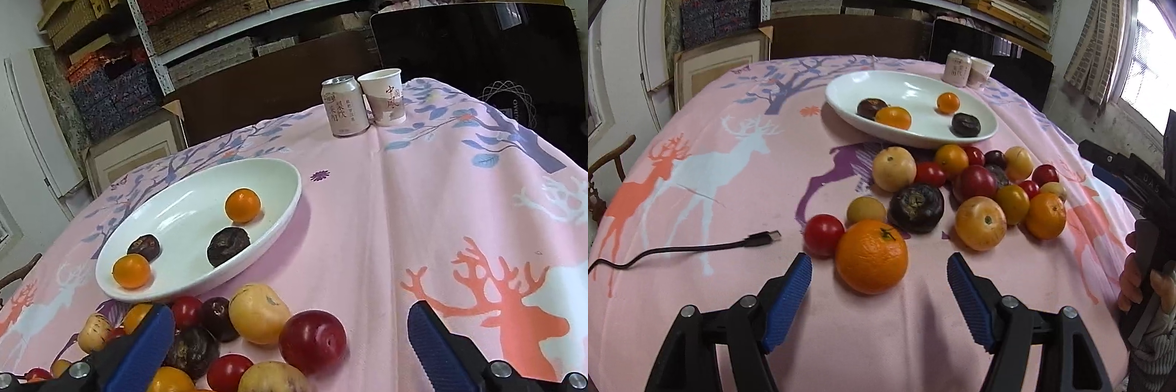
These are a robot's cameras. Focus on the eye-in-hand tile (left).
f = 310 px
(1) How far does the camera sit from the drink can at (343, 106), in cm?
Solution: The drink can at (343, 106) sits 45.1 centimeters from the camera.
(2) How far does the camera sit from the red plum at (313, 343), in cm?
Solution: The red plum at (313, 343) sits 15.7 centimeters from the camera.
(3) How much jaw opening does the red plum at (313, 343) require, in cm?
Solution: Side to side, the width of the red plum at (313, 343) is about 3.8 centimeters.
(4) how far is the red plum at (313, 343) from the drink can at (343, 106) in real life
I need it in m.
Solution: The distance separating the drink can at (343, 106) and the red plum at (313, 343) is roughly 0.386 meters.
